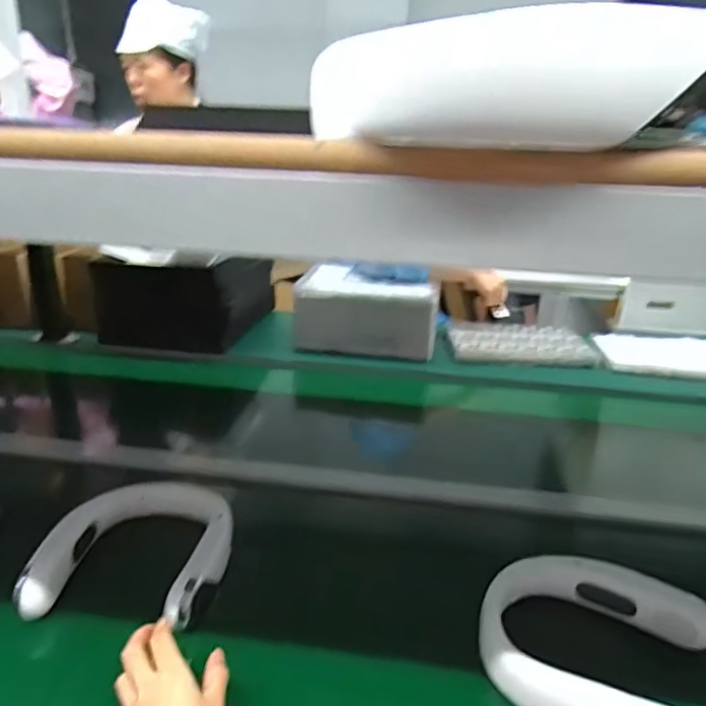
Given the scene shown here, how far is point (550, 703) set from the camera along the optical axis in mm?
479

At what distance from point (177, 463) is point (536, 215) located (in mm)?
1062

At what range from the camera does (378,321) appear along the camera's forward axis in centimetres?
127.5

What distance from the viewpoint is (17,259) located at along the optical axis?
132.2cm

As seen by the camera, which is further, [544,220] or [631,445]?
[631,445]

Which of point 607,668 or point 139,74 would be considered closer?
point 607,668

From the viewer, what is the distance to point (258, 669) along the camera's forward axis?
0.510 meters

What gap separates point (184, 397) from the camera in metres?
1.431

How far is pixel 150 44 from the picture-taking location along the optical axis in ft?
5.176

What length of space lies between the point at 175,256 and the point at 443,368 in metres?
0.643

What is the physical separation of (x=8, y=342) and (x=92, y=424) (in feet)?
0.877

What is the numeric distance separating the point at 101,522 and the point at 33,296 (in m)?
0.864

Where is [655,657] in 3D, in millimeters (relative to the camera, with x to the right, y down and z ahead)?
(299, 301, 565)

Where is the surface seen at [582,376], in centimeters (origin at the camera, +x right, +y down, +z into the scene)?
(51.6, 5.4, 128.5)

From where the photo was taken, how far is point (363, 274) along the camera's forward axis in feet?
4.638

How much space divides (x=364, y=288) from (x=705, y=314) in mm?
888

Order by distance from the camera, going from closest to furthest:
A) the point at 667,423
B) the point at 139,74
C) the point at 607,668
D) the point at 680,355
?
the point at 607,668 → the point at 680,355 → the point at 139,74 → the point at 667,423

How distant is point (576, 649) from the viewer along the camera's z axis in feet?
1.951

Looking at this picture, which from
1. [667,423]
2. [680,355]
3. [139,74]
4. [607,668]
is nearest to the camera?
[607,668]

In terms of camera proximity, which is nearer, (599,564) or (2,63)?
(599,564)

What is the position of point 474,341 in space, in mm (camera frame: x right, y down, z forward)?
(285, -27, 1344)

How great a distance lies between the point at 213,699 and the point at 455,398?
47.59 inches

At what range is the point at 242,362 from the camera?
1.308 metres
